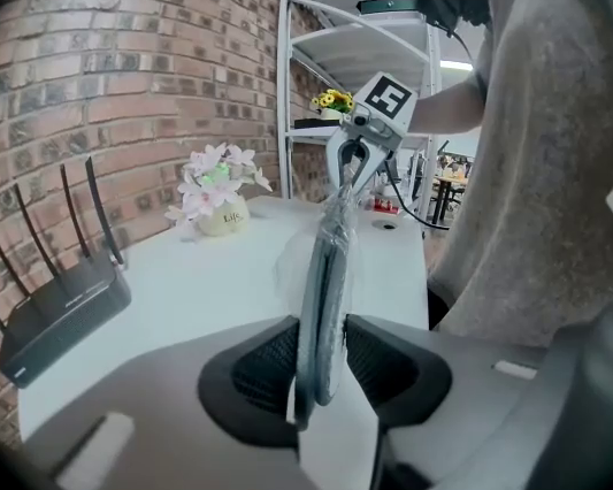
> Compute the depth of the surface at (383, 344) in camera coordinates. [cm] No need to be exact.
7 cm
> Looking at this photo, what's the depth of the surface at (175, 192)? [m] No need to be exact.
0.41 m
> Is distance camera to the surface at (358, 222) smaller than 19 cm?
nope
